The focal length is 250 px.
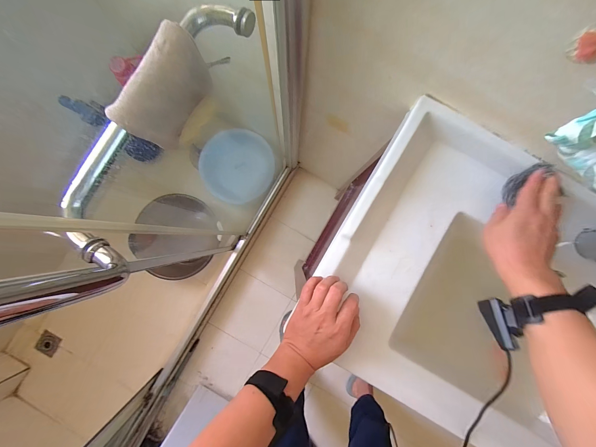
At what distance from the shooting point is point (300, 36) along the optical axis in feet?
1.402

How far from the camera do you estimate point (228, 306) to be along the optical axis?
52.54 inches

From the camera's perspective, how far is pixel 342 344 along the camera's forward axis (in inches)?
14.86

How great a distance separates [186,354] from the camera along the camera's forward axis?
48.05 inches

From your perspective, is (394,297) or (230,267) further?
(230,267)

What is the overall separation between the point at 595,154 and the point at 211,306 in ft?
4.196

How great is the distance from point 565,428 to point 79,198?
23.20 inches

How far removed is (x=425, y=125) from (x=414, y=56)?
10.7 cm

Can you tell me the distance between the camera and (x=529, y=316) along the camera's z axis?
32.0 cm

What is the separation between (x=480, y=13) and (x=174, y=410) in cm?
181.2

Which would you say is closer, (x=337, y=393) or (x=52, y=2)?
(x=52, y=2)

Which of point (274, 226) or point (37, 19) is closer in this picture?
point (37, 19)

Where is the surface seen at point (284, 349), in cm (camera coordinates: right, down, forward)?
(-2.1, 19.2, 38.5)

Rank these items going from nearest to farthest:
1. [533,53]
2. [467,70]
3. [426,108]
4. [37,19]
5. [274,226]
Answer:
[533,53] → [467,70] → [426,108] → [37,19] → [274,226]

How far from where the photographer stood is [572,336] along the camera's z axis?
0.922ft

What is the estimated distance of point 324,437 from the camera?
1236mm

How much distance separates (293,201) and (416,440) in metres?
1.275

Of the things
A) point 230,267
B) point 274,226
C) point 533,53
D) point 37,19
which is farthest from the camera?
point 274,226

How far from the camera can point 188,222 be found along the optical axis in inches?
44.71

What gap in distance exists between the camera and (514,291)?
0.343 m

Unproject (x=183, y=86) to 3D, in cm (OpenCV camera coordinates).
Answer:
(-15.7, -18.7, 34.9)

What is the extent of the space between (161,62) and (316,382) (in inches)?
56.64

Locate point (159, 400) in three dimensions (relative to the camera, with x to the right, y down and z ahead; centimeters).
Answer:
(-64.6, 82.8, 118.6)
